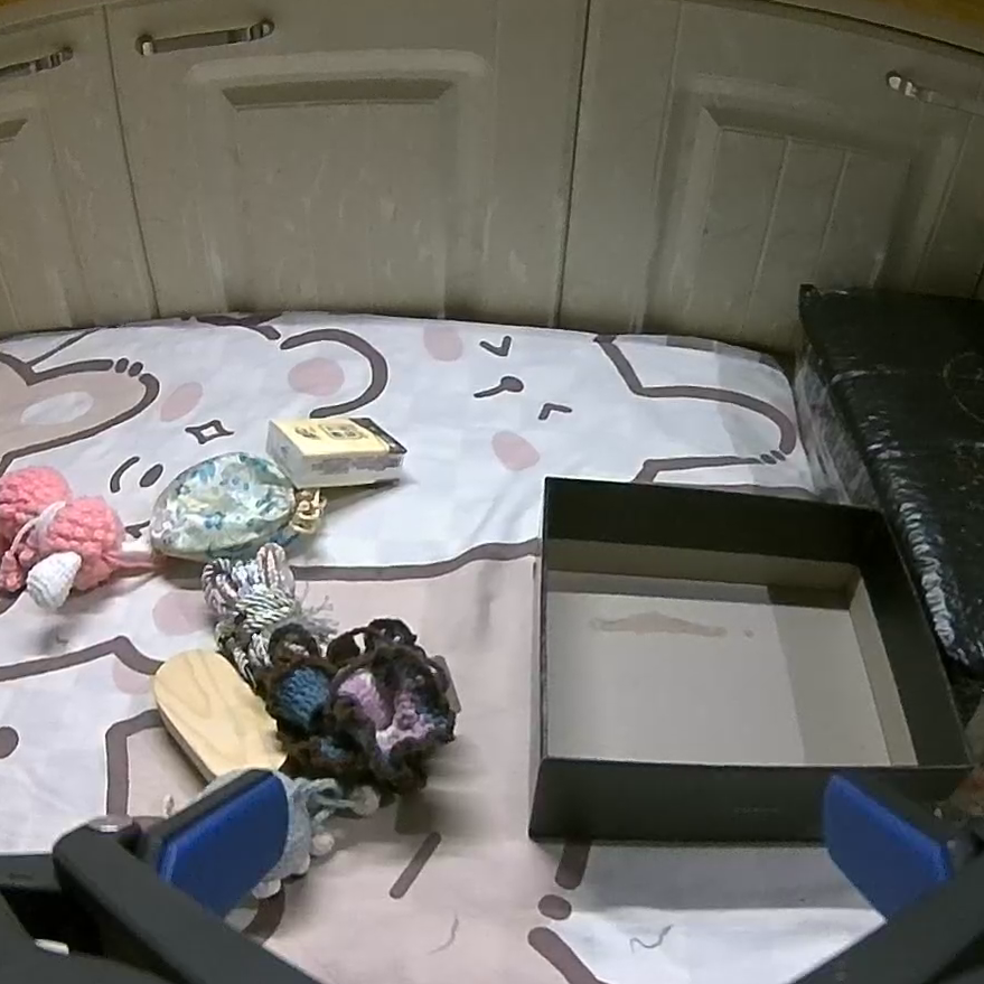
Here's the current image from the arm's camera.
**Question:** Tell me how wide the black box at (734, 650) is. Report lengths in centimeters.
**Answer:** Approx. 20.7 centimeters.

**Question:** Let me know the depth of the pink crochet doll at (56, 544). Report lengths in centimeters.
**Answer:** Approx. 40.6 centimeters.

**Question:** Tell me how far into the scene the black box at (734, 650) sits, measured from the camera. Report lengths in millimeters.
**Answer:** Approx. 452 millimeters.

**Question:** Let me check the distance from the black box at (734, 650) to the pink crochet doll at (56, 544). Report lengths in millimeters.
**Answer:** Approx. 387 millimeters.

